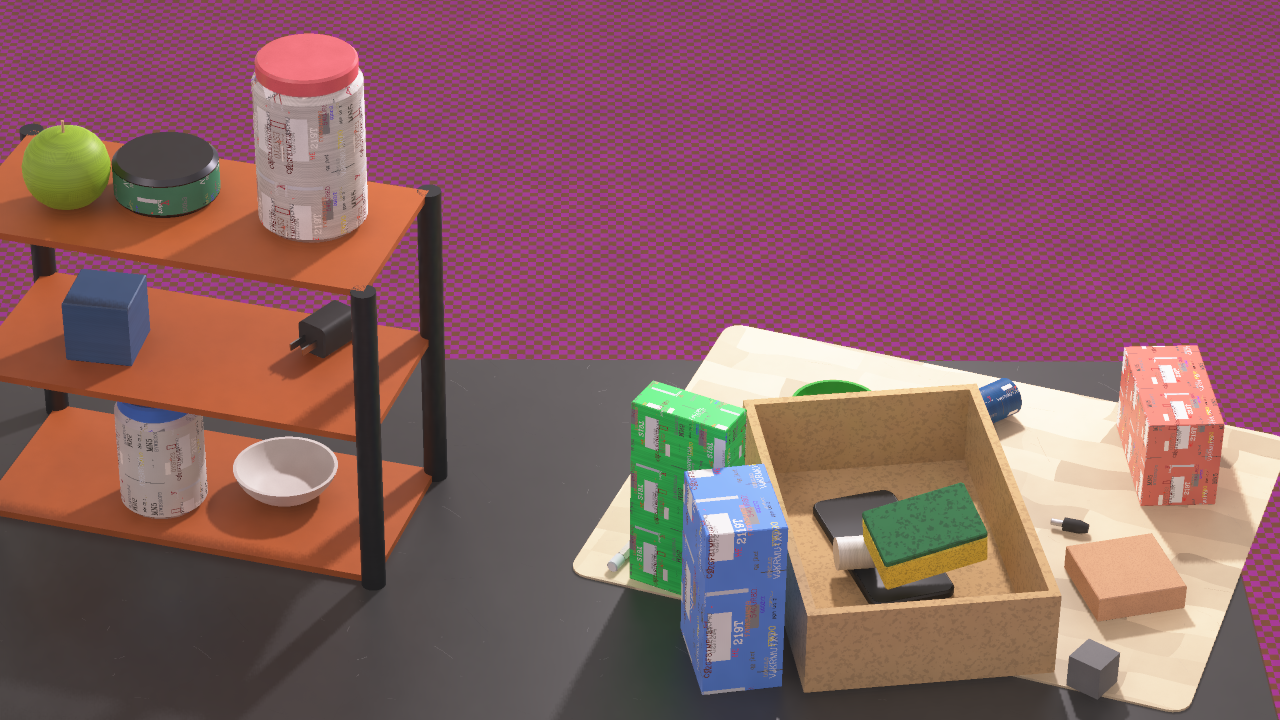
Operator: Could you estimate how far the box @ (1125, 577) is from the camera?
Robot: About 9.5 feet
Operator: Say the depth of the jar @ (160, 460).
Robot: About 9.6 feet
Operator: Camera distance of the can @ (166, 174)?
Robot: About 9.3 feet
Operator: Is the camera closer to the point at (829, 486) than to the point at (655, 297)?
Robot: Yes
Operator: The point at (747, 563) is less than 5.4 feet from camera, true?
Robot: No
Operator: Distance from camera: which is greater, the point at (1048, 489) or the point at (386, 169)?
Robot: The point at (386, 169)
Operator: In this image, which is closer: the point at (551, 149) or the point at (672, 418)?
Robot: The point at (672, 418)
